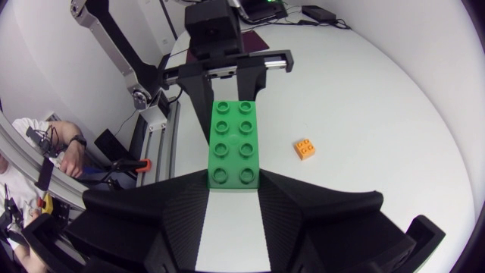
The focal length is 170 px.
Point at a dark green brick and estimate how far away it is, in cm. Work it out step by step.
Position in the image: (234, 144)
Edge pixels: (209, 145), (257, 145)
Span in the image = 257 - 209 = 48 px
Physical span ≈ 3.1 cm
Depth = focal length * physical span / span in the image = 170 * 3.1 / 48 = 11.0 cm
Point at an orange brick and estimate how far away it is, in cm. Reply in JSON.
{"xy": [305, 149], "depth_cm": 31.5}
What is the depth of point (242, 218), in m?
0.279
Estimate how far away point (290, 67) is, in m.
0.181
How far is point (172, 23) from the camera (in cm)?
220.7
